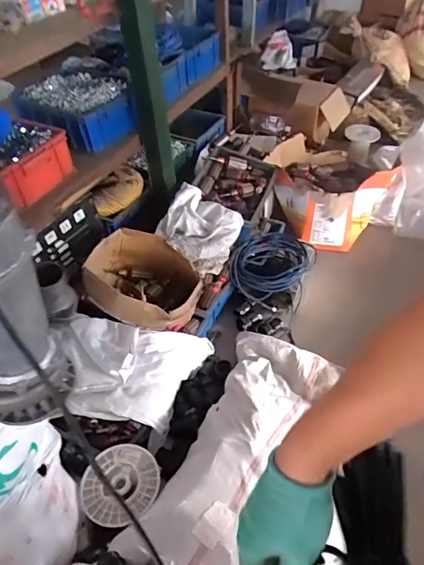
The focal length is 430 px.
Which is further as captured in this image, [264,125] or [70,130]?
[264,125]

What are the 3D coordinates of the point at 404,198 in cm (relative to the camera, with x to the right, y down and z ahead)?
(94.0, -41.2, 207.8)

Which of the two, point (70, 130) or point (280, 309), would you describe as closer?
point (70, 130)

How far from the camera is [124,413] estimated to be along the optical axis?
4.199 feet

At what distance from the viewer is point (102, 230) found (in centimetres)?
162.3

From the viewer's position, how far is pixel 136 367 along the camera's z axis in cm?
136.6

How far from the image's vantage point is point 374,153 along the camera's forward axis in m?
2.424

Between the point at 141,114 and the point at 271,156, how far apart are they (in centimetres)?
78.5

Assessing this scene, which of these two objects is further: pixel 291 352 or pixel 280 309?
pixel 280 309

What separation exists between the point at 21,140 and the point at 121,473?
3.543 ft

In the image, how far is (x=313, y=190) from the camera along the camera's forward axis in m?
1.977

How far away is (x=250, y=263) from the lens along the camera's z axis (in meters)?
1.783

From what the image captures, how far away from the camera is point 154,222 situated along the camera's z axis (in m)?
1.946

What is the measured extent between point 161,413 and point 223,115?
173.7 centimetres

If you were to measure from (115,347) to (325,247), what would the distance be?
1141 mm

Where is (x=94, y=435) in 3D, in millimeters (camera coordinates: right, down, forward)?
(-357, 465, 1295)

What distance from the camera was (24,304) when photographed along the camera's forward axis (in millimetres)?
633

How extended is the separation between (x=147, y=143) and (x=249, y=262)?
0.622 meters

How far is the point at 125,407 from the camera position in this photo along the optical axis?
50.41 inches

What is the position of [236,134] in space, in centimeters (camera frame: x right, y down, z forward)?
(13.0, -79.1, 227.1)

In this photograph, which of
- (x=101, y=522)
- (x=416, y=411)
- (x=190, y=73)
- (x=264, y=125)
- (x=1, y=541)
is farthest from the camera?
(x=264, y=125)

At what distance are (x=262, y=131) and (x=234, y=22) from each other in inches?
22.31

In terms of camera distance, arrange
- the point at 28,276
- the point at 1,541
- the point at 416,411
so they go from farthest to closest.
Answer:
the point at 1,541, the point at 28,276, the point at 416,411
